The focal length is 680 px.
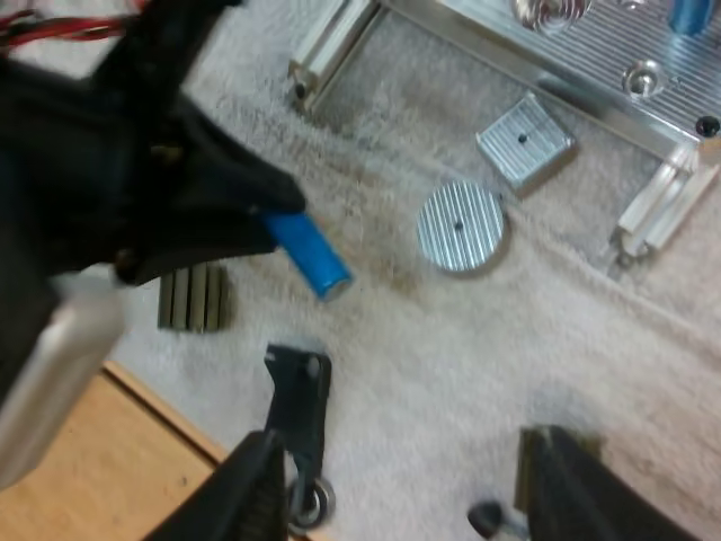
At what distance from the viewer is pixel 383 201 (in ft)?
1.393

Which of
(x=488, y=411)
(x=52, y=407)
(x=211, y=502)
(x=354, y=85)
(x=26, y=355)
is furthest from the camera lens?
(x=354, y=85)

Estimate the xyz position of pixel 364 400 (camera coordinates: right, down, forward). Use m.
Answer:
(-0.003, 0.071, 0.407)

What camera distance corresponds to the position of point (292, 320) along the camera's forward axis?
0.430 m

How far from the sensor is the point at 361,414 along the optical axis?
15.99 inches

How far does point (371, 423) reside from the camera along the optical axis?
0.403 m

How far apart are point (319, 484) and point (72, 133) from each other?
10.14 inches

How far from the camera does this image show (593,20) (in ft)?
1.132

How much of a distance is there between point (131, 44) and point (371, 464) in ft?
0.878

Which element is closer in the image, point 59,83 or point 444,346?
point 59,83

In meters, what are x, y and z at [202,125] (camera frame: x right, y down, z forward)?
(-0.064, -0.060, 0.264)

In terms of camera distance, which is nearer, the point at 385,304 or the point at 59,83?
the point at 59,83

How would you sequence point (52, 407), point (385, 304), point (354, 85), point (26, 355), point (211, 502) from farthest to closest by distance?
point (354, 85)
point (385, 304)
point (52, 407)
point (26, 355)
point (211, 502)

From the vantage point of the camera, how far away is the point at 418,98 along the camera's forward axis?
0.430 m

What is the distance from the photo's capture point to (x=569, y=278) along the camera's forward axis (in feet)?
1.253

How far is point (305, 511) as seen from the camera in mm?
393

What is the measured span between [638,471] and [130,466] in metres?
0.308

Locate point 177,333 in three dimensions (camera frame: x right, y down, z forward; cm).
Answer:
(-12.6, 3.4, 45.4)

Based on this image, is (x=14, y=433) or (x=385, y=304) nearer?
(x=14, y=433)

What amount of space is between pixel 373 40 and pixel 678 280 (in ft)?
0.781

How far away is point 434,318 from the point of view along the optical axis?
1.319 ft

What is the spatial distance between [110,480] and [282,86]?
0.283 meters

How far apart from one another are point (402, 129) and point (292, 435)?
7.83 inches
